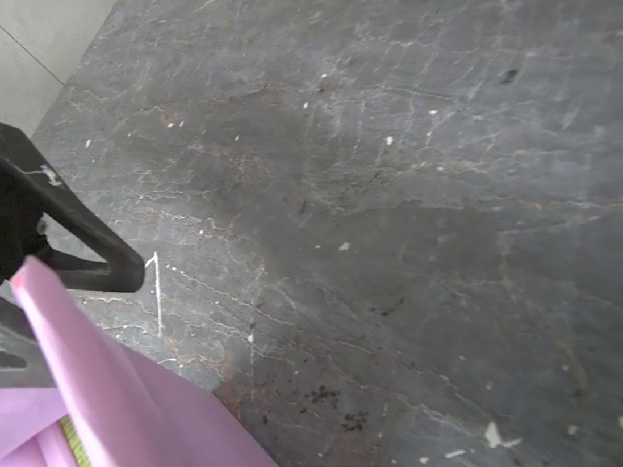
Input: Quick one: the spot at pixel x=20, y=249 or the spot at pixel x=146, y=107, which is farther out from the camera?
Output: The spot at pixel x=146, y=107
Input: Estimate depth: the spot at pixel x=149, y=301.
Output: ~0.277 metres
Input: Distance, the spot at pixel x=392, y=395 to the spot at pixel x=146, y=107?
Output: ~0.342 metres
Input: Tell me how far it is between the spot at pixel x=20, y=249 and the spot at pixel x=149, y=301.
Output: ~0.143 metres
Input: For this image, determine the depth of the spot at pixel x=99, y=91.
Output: ~0.435 metres
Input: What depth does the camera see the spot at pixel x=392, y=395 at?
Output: ~0.201 metres
